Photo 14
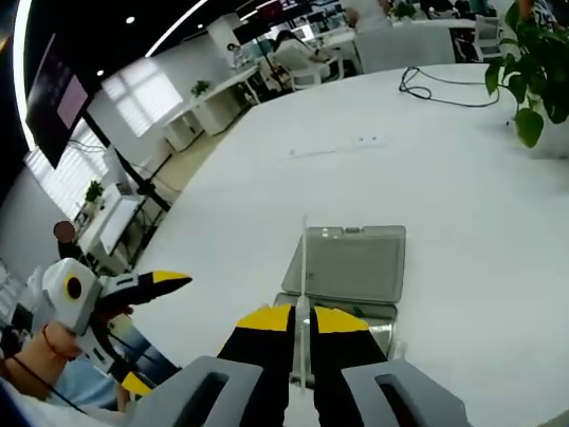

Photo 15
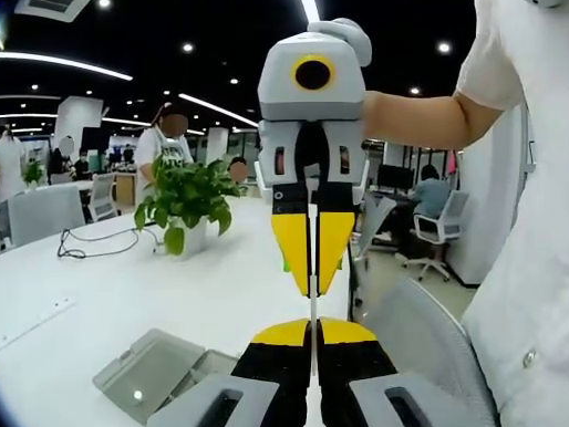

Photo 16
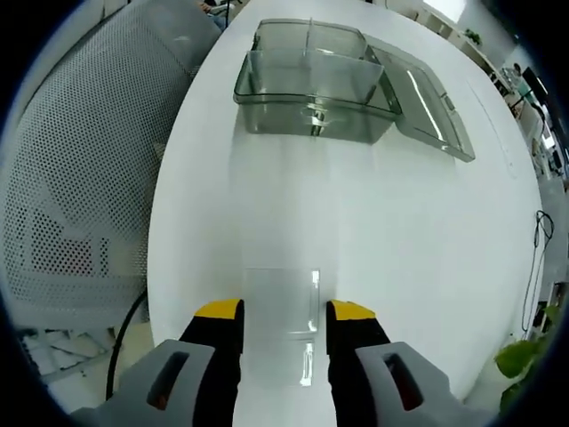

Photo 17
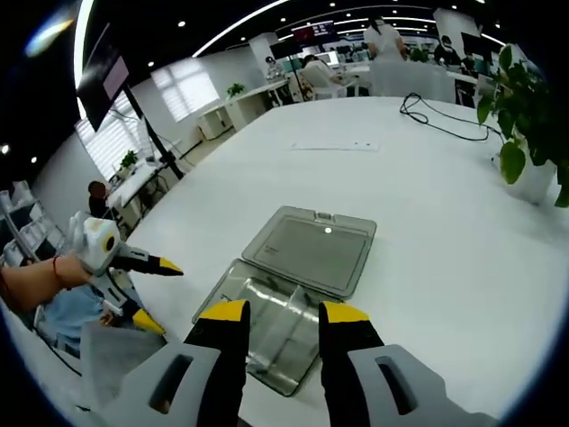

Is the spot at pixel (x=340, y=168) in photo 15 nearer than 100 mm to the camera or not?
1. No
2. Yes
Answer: 1.
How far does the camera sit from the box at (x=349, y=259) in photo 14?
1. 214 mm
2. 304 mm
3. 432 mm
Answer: 2.
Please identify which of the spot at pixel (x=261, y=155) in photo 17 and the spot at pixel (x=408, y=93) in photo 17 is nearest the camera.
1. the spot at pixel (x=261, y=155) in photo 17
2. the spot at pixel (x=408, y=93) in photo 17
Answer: 1.
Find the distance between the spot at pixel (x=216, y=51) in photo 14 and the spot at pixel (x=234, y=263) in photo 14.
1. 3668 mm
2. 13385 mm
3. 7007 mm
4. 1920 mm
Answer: 3.
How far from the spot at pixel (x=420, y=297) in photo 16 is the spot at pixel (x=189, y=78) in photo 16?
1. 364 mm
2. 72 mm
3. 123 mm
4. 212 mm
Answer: 1.
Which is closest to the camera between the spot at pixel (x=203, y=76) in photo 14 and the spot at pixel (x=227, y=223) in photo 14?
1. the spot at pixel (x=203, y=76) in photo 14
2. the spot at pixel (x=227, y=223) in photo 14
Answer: 2.
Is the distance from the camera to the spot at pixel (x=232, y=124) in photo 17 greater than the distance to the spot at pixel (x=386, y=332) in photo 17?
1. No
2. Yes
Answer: 2.
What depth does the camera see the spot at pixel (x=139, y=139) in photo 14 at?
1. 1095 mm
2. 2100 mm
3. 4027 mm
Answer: 3.
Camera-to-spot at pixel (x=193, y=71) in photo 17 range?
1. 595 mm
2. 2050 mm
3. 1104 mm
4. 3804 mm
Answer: 4.
